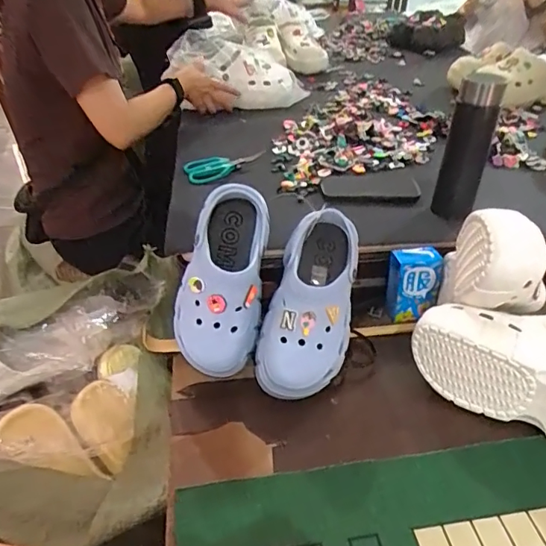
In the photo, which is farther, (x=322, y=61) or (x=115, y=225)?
(x=322, y=61)

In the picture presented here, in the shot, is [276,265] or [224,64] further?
[224,64]

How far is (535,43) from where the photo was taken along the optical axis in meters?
1.730

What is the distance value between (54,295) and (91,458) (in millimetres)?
294

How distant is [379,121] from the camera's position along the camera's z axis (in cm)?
108.7

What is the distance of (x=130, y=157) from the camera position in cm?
105.3

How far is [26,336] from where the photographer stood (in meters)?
0.689

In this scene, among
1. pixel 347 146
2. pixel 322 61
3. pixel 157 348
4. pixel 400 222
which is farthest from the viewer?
pixel 322 61

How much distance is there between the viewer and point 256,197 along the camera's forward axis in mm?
641

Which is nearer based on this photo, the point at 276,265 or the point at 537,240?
the point at 537,240

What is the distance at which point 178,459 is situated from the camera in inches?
21.50

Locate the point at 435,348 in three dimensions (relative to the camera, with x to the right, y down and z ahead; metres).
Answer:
(0.198, 0.092, 0.583)

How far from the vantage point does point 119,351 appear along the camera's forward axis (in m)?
0.701

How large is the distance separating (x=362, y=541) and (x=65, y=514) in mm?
316

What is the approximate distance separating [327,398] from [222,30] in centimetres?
138.6

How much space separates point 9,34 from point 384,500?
1369 mm

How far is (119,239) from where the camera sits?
43.64 inches

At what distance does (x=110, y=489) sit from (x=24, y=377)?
201 millimetres

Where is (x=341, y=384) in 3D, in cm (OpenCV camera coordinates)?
(9.0, 14.6, 63.2)

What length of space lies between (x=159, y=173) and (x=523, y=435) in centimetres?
85.4

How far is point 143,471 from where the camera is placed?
55.3cm

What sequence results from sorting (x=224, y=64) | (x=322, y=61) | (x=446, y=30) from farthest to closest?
(x=446, y=30), (x=322, y=61), (x=224, y=64)

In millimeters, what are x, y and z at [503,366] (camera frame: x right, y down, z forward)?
(261, 106, 541)
